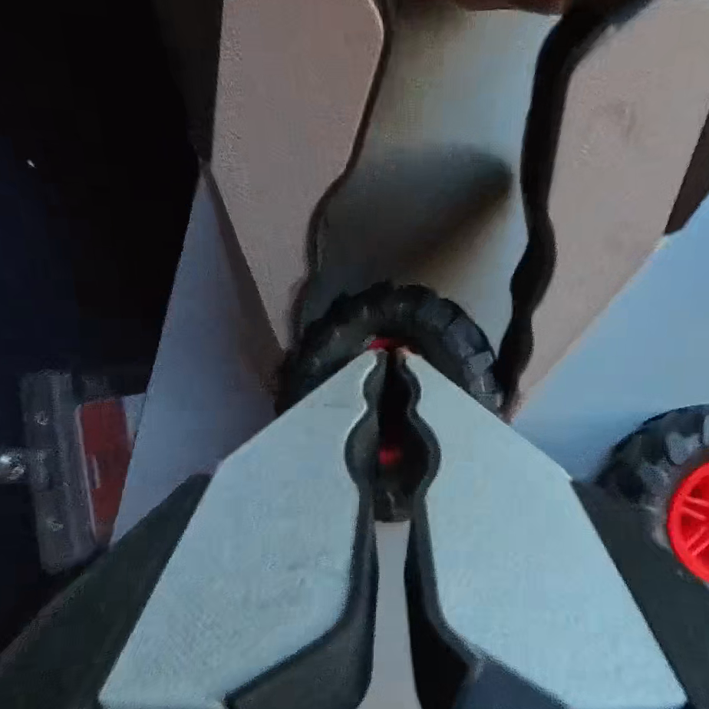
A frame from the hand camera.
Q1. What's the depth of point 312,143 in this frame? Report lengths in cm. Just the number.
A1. 11.3

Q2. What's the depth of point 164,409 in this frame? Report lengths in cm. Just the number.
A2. 17.2

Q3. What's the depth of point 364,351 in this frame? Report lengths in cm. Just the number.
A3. 14.1

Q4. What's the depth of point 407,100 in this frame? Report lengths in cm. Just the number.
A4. 17.4

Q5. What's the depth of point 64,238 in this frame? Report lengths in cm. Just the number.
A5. 26.6

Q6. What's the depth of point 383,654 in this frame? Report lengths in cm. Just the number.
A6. 16.4

